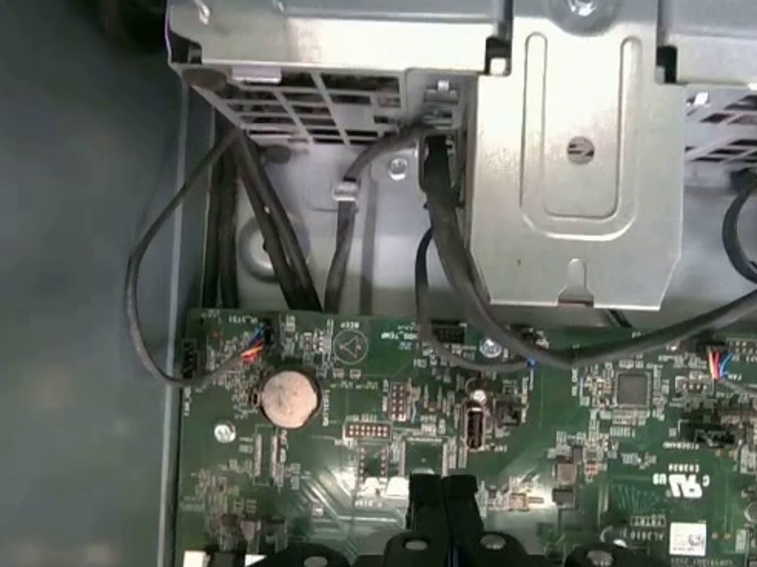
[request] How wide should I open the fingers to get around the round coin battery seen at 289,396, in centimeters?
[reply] 2.1 cm
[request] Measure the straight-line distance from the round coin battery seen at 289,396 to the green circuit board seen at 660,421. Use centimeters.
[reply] 13.3 cm
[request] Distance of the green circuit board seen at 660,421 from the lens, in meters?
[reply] 0.219 m
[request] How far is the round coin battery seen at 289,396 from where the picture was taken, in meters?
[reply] 0.214 m
